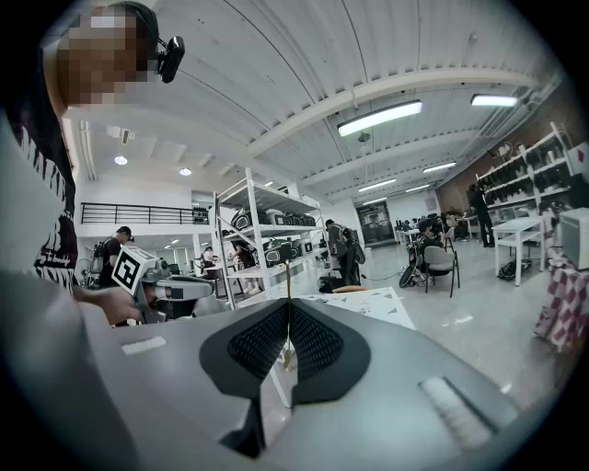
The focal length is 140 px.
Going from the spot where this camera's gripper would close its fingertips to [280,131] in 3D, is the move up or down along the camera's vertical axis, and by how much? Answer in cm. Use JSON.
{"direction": "up", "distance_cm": 144.4}

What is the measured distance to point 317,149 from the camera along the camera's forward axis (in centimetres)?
244.3

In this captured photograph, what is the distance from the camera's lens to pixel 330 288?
1837mm

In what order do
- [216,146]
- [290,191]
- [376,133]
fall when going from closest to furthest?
1. [216,146]
2. [376,133]
3. [290,191]

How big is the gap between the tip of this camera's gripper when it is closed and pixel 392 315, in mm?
770

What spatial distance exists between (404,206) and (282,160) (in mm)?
4867

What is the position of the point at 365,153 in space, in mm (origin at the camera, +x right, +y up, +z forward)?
(1650, 1808, 2715)

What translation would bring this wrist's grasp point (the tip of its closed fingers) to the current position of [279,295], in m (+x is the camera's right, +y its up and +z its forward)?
(-0.155, -0.680, 1.417)

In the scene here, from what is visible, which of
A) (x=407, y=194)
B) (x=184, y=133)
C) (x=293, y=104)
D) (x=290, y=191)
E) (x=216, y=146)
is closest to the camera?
(x=184, y=133)

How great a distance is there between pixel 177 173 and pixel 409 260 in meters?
8.770

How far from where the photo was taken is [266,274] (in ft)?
3.690

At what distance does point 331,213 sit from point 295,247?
12.810 ft

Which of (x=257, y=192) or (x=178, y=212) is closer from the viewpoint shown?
(x=257, y=192)

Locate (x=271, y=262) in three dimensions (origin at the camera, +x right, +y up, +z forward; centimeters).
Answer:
(-23.5, -31.9, 143.7)

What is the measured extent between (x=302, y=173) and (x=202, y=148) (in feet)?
7.720

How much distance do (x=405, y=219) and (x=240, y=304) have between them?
19.506 ft

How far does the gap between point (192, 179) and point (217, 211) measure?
20.541ft

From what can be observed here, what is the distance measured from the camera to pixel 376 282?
8.766 ft

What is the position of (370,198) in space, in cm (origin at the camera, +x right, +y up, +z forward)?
(302.2, 134.3, 497.8)

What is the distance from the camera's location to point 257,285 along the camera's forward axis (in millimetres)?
3016

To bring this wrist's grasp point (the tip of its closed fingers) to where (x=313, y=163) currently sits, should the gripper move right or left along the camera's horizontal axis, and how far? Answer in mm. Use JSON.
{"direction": "right", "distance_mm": 460}

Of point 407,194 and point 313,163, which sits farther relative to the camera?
point 407,194

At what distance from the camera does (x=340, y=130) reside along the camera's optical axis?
151.4cm

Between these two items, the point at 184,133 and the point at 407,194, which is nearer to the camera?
the point at 184,133

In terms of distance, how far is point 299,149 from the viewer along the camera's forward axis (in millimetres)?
2364

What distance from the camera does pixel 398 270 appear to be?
2877 millimetres

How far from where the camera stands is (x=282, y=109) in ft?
4.699
